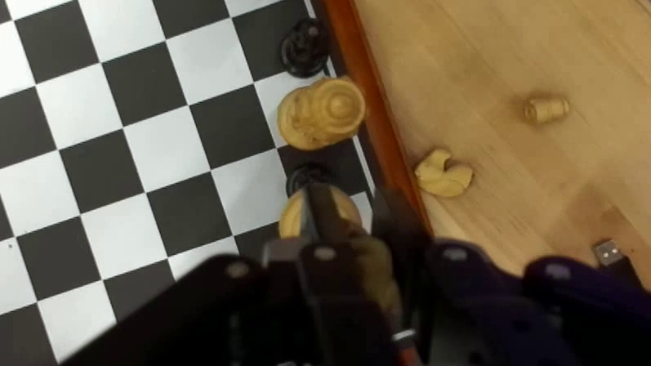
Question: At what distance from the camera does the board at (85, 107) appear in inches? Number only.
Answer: 12.9

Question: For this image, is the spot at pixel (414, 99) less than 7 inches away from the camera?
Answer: No

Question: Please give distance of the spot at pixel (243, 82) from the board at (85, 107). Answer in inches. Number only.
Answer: 3.6

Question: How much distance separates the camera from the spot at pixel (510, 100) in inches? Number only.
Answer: 14.9

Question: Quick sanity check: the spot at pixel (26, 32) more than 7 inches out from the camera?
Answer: Yes

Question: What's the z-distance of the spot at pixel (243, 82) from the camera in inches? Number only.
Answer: 13.3

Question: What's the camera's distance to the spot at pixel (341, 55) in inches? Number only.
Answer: 13.6

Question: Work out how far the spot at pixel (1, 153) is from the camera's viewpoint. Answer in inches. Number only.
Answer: 12.7

